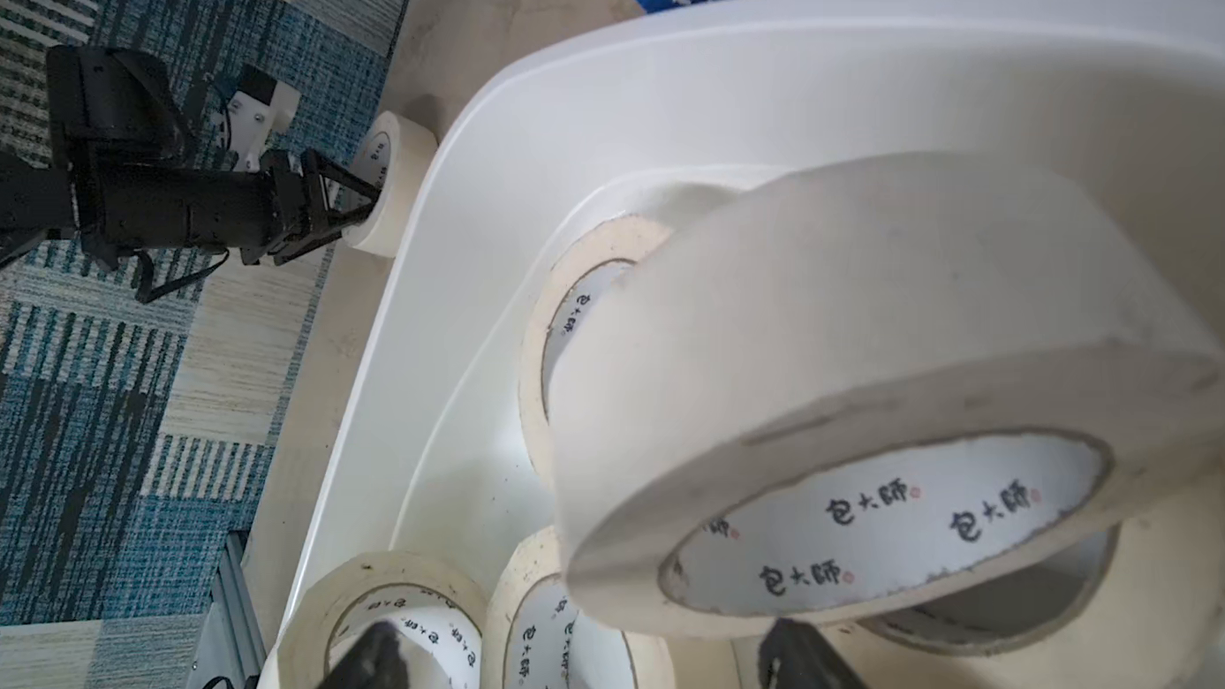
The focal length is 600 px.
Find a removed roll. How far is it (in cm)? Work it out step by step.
Position in the image: (394, 159)
Edges: (359, 249), (407, 120)
Size in pixels = √((407 - 359)² + (249 - 120)²) = 138 px
Physical size ≈ 10.9 cm
Depth = focal length · physical size / size in pixels = 600 · 10.9 / 138 = 47.4 cm
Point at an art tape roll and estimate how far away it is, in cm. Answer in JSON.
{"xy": [900, 376], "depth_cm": 7.2}
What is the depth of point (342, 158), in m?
0.71
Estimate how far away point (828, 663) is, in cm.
8.2
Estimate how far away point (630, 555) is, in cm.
10.2
